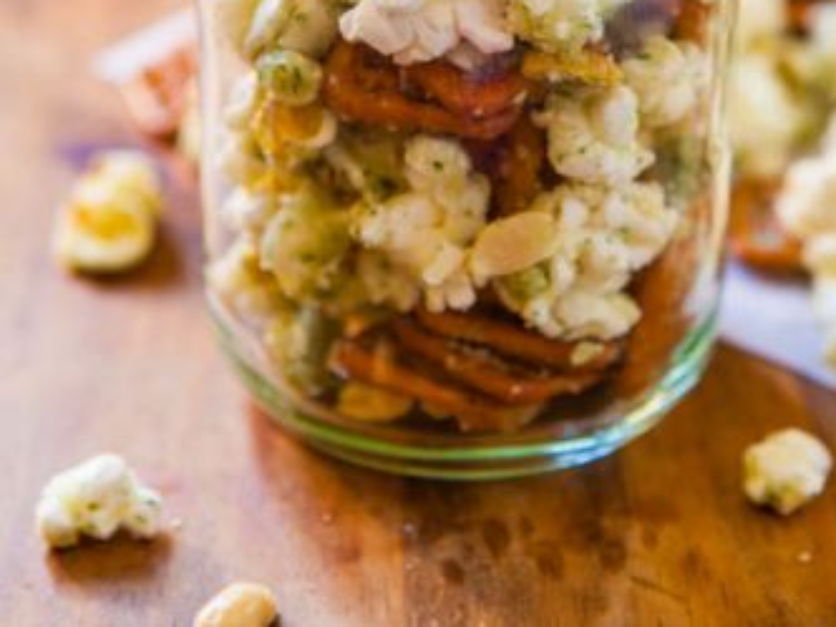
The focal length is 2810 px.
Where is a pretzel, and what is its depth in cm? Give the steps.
Location: (492, 368)
Opposite edges: (396, 336), (587, 389)
Apparent size = √((587 - 396)² + (389 - 336)²) = 198 px
Real size ≈ 3.2 cm
Depth = focal length × real size / apparent size = 2810 × 3.2 / 198 = 45.4 cm
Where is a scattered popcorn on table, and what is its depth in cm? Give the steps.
Location: (96, 504)
Opposite edges: (36, 509), (159, 497)
Apparent size = √((159 - 36)² + (509 - 497)²) = 124 px
Real size ≈ 2.0 cm
Depth = focal length × real size / apparent size = 2810 × 2.0 / 124 = 45.3 cm
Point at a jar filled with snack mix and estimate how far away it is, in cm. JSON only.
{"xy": [462, 49], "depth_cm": 42.6}
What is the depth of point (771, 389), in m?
0.492
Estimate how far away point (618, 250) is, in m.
0.444
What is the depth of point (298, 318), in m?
0.465
